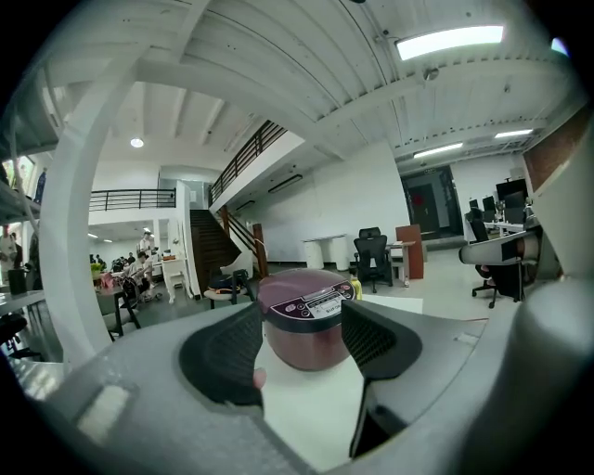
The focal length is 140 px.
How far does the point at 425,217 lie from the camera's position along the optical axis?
432.8cm

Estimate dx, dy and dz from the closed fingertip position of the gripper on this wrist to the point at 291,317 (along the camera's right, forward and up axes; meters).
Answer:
(-0.022, 0.137, -0.111)

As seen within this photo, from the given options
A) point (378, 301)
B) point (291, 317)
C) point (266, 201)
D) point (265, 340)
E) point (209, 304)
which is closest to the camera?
point (291, 317)

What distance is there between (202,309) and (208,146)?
24.342ft

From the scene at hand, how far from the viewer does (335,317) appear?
9.54 inches

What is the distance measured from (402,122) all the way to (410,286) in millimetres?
2921

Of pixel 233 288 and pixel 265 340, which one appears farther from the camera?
pixel 233 288

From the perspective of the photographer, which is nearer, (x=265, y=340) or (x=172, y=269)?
(x=265, y=340)

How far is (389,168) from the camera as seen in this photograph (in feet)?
7.655

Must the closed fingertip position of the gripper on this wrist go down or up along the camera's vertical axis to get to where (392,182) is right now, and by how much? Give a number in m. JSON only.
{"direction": "up", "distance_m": 1.050}

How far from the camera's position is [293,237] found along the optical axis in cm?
410.6

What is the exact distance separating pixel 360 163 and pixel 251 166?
2.460 m

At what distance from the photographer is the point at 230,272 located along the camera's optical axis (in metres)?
1.415

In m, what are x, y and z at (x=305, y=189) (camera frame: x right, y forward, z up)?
(0.183, 3.685, 1.185)

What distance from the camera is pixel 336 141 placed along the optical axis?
2.418 m

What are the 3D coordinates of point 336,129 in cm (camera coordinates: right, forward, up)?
(65.6, 207.9, 182.9)

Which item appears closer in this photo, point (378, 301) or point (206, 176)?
point (378, 301)

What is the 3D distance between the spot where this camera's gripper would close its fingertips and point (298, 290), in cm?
23.4

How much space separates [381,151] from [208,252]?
15.625ft

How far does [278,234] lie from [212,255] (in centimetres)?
209.9

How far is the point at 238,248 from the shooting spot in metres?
3.887

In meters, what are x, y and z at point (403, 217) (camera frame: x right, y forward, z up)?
(1.977, 2.287, 0.299)

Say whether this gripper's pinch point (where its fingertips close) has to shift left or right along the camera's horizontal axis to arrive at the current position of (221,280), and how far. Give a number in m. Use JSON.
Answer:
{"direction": "left", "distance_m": 0.721}

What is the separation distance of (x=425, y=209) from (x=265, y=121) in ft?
20.296

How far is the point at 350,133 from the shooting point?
2.191m

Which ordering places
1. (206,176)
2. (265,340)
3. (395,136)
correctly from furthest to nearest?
(206,176), (395,136), (265,340)

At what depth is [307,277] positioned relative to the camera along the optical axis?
398mm
